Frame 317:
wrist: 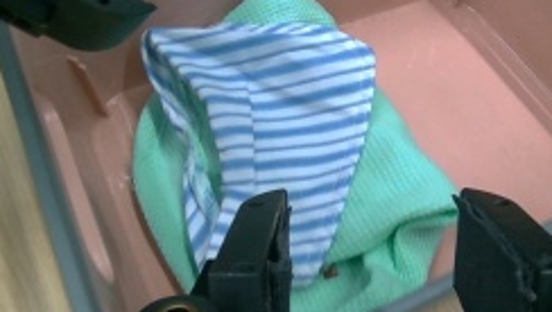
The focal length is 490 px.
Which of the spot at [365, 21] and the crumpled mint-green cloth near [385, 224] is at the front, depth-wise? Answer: The crumpled mint-green cloth near [385, 224].
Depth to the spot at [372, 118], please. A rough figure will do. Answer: About 24cm.
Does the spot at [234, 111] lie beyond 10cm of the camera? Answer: Yes.
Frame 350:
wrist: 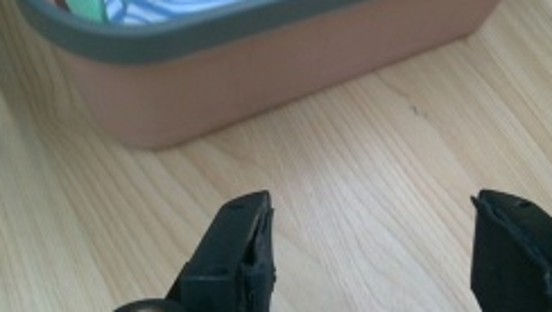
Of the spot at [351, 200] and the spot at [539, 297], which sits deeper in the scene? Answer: The spot at [351, 200].
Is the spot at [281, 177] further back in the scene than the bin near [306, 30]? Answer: Yes.
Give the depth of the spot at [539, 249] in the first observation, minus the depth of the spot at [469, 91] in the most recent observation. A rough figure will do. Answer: -22cm.
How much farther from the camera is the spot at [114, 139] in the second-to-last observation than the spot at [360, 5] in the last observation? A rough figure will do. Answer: 5cm.
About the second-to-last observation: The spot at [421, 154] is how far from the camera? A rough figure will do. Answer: About 23cm.
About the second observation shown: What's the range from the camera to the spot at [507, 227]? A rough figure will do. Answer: About 8cm.
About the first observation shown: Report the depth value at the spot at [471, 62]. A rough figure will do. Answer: About 30cm.
